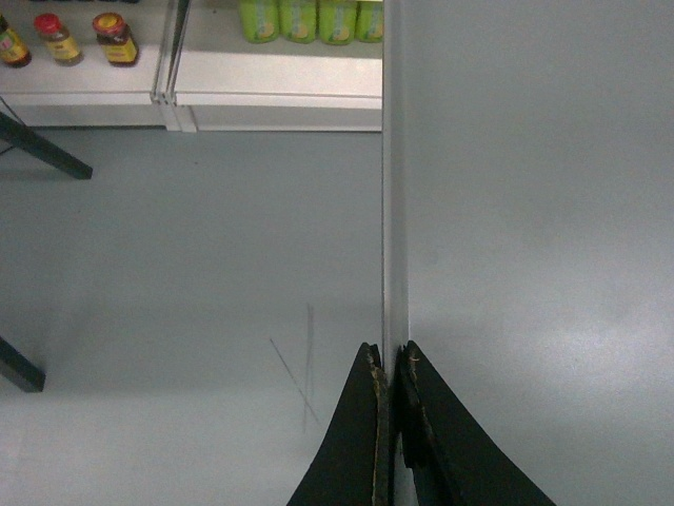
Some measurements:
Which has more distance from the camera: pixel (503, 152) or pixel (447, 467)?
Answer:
Pixel (503, 152) is further.
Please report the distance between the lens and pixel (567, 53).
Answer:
It's roughly 14.0 cm from the lens.
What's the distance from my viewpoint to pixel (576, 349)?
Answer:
Close to 10.4 cm.
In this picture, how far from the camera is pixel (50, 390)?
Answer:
Its depth is about 88.1 cm.
